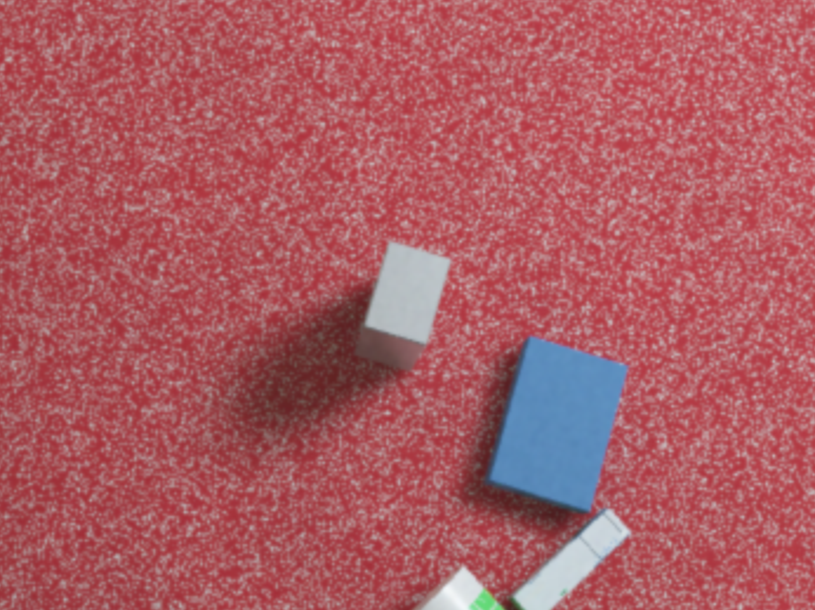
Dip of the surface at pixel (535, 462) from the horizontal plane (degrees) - 0°
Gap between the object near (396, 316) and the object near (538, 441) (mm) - 55 millimeters
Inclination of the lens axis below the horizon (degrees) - 79°
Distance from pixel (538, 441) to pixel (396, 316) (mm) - 122 millimeters
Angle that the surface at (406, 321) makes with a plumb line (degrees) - 90°
